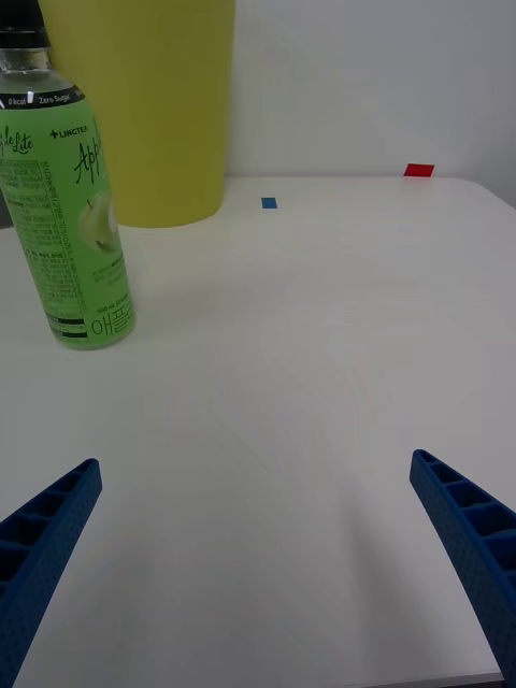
### Can you tell me whether the spot at (225, 598) or the spot at (223, 318) is closer to the camera?
The spot at (225, 598) is the nearer one.

### Can you tell me whether the spot at (403, 426) or the spot at (455, 638) is closer to the camera?
The spot at (455, 638) is the nearer one.

### Can you tell me whether the spot at (91, 153) or the spot at (349, 399) is closer to the camera?
The spot at (91, 153) is the nearer one.

### Range to the spot at (262, 152)? Roughly is fine.
The spot at (262, 152) sits about 61 cm away.

### Estimate the real-world distance between the spot at (455, 638) and the spot at (262, 152). Roughly is fine.
Somewhere around 60 cm.

